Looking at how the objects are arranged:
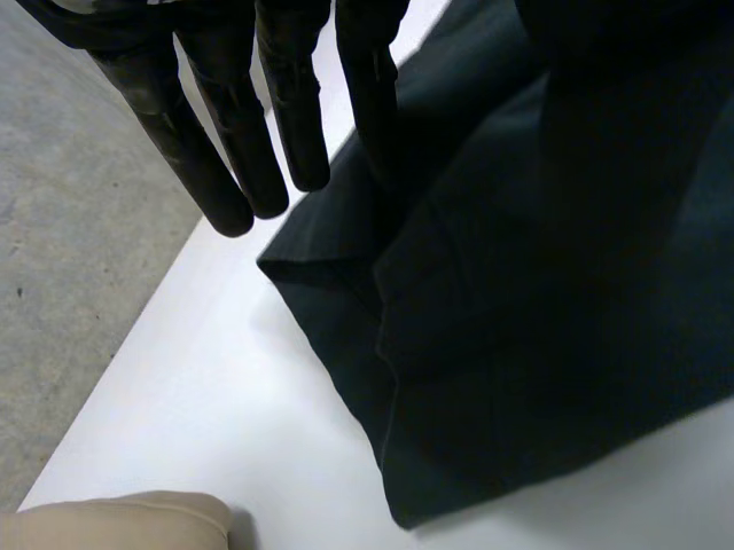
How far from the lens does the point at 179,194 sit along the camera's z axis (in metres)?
0.493

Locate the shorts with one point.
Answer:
(515, 344)
